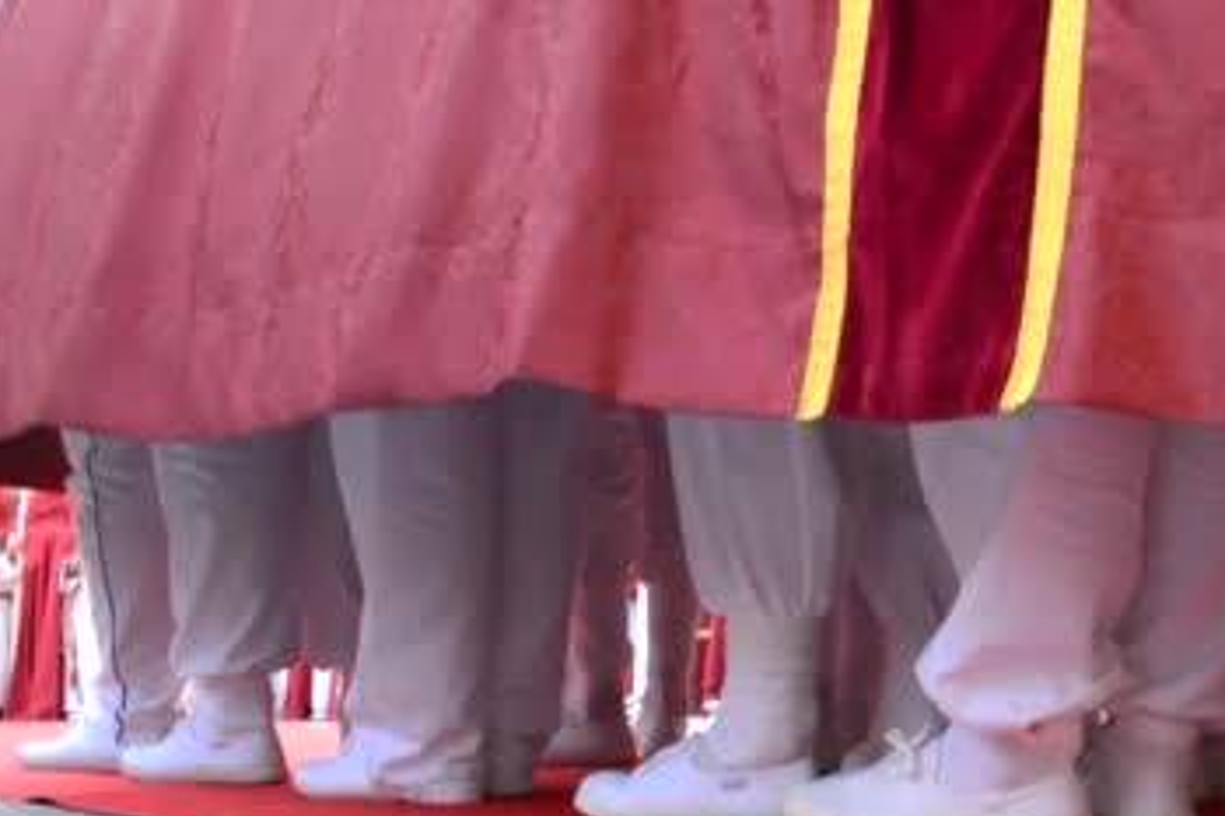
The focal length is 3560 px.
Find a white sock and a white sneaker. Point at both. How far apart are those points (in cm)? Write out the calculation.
White sock: at (768, 691), depth ~ 340.3 cm
White sneaker: at (943, 814), depth ~ 311.9 cm
Offset across the image ~ 20.2 cm
Depth offset = 340.3 - 311.9 = 28.4 cm
Total distance = sqrt(offset across the image**2 + depth offset**2) = sqrt(20.2**2 + 28.4**2) = 34.9 cm
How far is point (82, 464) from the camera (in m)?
4.276
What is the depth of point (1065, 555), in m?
3.030
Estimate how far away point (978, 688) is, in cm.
306.1
